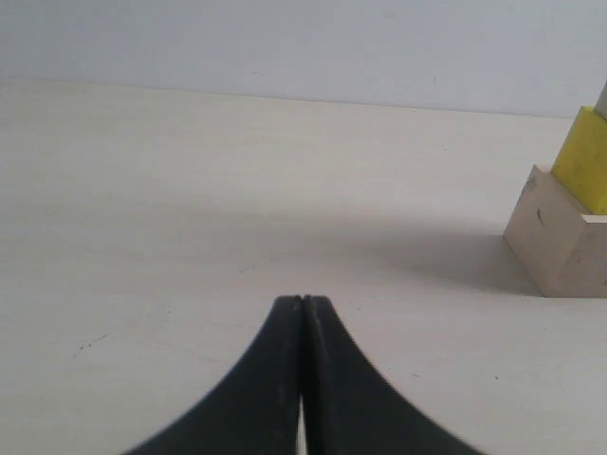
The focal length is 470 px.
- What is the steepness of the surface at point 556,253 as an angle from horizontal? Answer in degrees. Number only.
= 89
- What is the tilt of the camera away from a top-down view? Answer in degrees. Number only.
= 52
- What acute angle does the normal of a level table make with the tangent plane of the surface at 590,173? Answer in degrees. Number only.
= 1
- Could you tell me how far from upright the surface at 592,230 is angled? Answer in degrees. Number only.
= 0
